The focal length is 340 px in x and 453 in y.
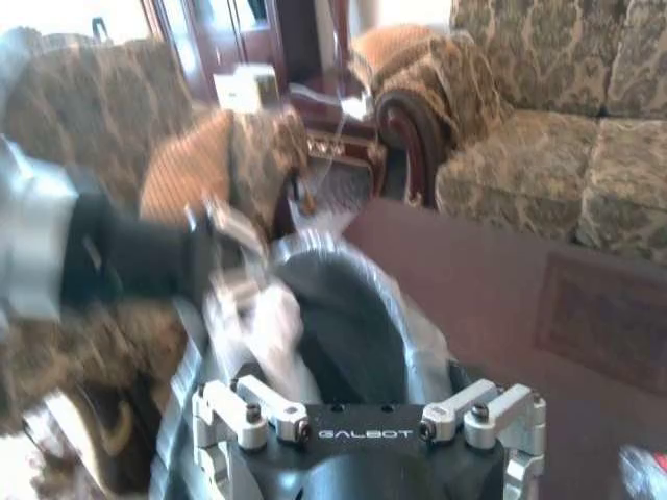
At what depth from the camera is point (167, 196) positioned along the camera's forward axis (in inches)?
53.11

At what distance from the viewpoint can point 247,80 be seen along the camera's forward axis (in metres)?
2.215

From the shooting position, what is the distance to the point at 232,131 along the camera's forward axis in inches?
56.36

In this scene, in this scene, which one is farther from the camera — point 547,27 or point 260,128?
point 547,27

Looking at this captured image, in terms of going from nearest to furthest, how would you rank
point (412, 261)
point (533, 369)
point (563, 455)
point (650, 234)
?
point (563, 455), point (533, 369), point (412, 261), point (650, 234)

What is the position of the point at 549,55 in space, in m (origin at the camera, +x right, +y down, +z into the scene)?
(0.985, -0.699, 1.564)

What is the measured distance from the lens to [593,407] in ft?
2.040

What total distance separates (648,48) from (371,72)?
1.189 m

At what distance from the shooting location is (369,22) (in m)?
2.371

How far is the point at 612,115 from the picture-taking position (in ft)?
4.840

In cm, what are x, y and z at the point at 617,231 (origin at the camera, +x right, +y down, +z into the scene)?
(93.4, -6.2, 112.4)

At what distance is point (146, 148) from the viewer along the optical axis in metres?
1.525

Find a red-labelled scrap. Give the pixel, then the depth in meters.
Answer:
(644, 472), 0.537 meters

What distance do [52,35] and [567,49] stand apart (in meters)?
2.159

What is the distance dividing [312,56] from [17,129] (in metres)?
1.908

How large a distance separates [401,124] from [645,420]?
1.142 m

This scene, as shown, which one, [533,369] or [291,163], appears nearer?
[533,369]

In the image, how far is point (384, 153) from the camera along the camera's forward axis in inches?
65.33
